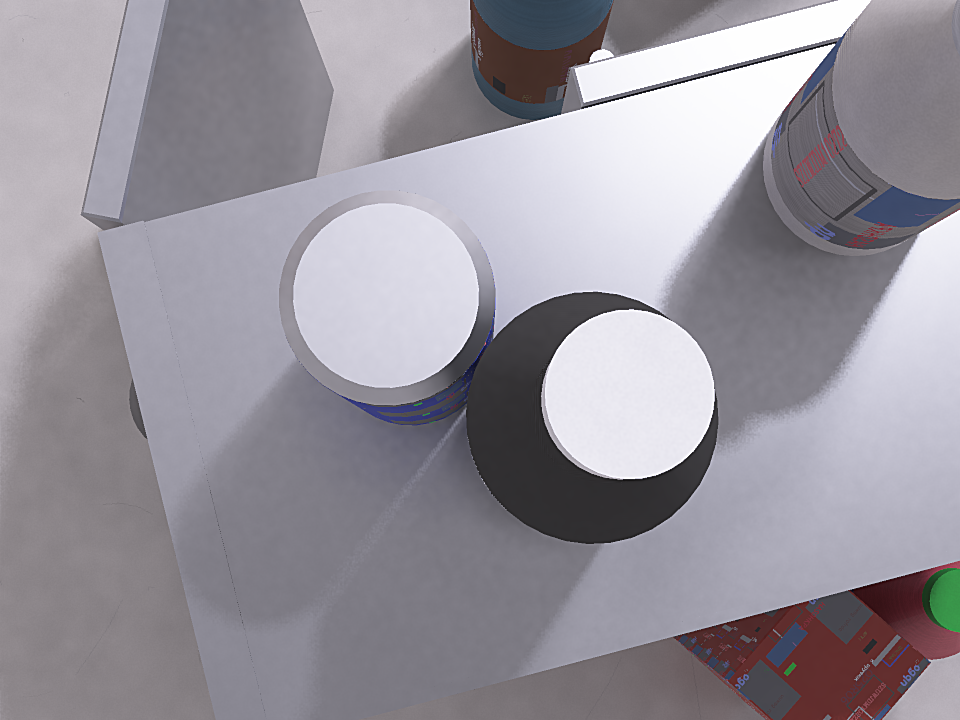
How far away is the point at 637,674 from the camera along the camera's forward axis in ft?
2.96

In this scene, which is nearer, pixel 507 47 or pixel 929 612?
pixel 929 612

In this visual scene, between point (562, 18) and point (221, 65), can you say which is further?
point (562, 18)

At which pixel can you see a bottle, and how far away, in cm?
(596, 414), 26.9 cm

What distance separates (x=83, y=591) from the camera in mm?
907

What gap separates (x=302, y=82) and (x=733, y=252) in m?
0.37

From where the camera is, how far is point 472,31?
84.5 cm

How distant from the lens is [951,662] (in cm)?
90.2

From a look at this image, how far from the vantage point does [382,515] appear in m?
0.50

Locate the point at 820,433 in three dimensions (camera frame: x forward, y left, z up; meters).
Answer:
(0.499, -0.112, -0.024)

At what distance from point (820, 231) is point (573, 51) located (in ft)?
1.11

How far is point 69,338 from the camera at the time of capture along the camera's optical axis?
0.92 meters

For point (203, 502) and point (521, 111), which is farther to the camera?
point (521, 111)

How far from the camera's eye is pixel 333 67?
36.69 inches

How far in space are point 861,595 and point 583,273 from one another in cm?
35.7

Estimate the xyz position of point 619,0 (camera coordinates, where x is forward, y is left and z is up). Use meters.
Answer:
(0.935, -0.086, 0.221)

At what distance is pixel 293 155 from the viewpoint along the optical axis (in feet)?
2.71

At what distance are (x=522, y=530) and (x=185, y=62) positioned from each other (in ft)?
0.69
